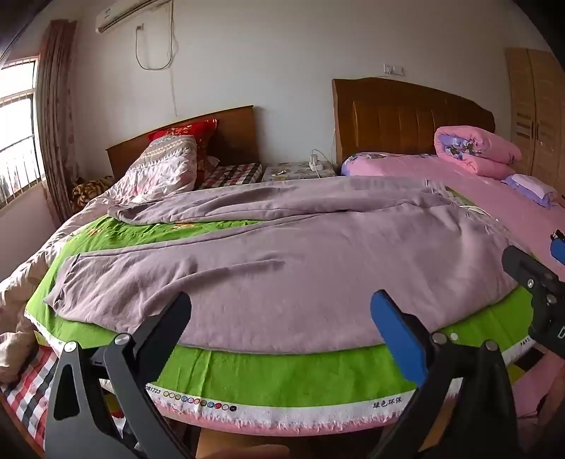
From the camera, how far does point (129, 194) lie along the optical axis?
117.8 cm

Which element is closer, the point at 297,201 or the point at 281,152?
the point at 297,201

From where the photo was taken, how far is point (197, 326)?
20.6 centimetres

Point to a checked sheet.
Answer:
(32,381)

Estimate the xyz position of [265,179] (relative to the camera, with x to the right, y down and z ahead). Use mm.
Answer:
(-108, -327, 1344)

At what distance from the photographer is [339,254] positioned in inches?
11.49

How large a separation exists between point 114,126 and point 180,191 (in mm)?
1393

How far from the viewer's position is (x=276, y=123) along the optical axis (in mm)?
1515

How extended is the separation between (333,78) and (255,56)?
61.3cm

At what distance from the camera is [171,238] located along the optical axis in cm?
37.5

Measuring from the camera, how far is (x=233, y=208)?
1.407 feet

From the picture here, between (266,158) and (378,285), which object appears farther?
(266,158)

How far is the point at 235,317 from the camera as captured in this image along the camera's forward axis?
0.216 meters

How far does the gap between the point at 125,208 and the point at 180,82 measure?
4.791ft

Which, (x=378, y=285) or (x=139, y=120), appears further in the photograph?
(x=139, y=120)

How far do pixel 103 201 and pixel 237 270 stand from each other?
1393 mm

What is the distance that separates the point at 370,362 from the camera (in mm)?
154

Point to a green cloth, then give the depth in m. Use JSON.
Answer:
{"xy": [283, 374], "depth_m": 0.158}

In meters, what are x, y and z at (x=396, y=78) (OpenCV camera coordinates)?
(0.921, -1.238, 1.252)
